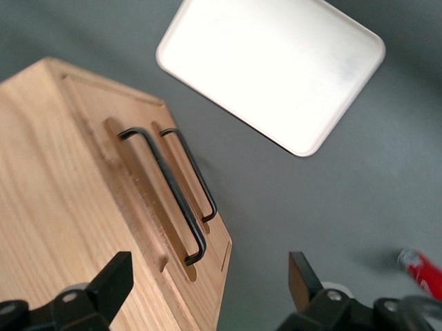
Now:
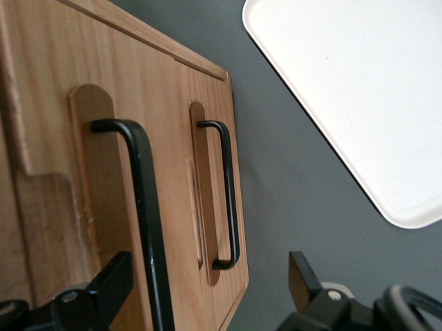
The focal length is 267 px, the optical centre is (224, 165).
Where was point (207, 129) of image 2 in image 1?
[166, 136]
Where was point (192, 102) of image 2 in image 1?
[151, 122]
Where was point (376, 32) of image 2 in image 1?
[243, 48]
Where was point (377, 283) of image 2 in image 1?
[308, 197]
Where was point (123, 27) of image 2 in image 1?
[108, 87]
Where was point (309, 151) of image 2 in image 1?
[234, 132]
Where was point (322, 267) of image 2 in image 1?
[273, 204]
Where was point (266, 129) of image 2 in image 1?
[202, 129]
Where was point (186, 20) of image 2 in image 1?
[117, 75]
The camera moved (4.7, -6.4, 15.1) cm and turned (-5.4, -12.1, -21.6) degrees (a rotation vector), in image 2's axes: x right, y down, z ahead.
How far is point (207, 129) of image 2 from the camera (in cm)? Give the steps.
In image 1: (166, 136)
Lens distortion: small
Corrected for the turn = (166, 136) rotated by (5.4, 12.1, 21.6) degrees = (241, 103)
Parallax in x = 241 - 207 = 34 px
Pixels from centre = 241 - 224 = 17 px
Depth = (focal length * move right - pixels from centre * move ahead) / parallax = (267 * 4.7 - 17 * 15.1) / 34 = (1254.9 - 256.7) / 34 = 998.2 / 34 = 29.4 cm
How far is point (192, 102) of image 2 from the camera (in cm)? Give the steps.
In image 1: (151, 122)
Lens distortion: small
Corrected for the turn = (151, 122) rotated by (5.4, 12.1, 21.6) degrees = (232, 84)
Parallax in x = 232 - 192 = 40 px
Pixels from centre = 232 - 224 = 8 px
Depth = (focal length * move right - pixels from centre * move ahead) / parallax = (267 * 4.7 - 8 * 15.1) / 40 = (1254.9 - 120.8) / 40 = 1134.1 / 40 = 28.4 cm
